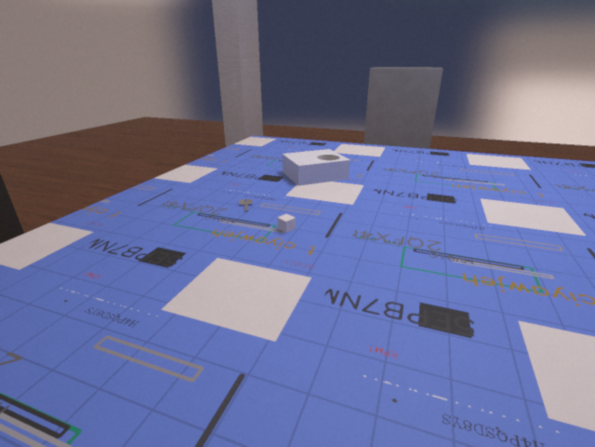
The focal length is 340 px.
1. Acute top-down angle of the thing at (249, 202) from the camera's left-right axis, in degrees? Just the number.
80
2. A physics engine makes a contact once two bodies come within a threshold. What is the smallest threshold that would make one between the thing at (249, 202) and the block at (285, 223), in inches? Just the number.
3.1
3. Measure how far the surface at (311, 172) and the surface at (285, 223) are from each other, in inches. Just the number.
8.3
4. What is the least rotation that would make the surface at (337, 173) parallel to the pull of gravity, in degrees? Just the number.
0
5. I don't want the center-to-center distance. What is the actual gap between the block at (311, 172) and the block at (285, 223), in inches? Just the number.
6.8
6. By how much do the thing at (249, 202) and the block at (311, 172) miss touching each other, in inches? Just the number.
4.4
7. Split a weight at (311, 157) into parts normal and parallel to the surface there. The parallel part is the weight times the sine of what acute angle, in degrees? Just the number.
0
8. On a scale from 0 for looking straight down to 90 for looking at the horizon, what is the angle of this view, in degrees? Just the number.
64
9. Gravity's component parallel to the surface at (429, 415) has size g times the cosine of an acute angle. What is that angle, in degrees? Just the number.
90
